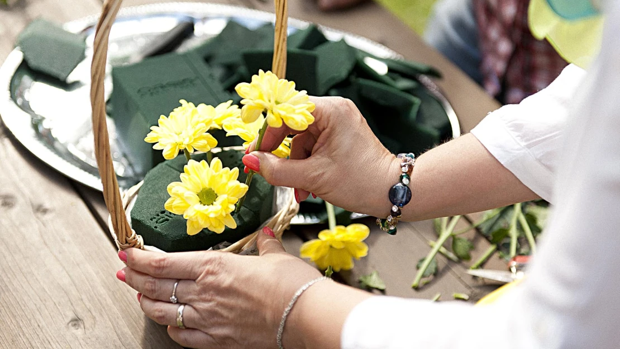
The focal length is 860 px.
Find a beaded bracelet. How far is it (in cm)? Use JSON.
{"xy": [399, 194], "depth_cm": 68.6}
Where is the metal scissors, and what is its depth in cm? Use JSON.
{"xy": [504, 274], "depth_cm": 73.9}
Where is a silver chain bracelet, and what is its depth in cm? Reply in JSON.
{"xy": [293, 303], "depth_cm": 59.8}
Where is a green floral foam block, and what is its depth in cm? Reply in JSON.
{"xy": [175, 225], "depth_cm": 63.3}
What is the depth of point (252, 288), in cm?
60.8
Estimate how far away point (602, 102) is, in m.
0.462
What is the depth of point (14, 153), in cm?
78.4
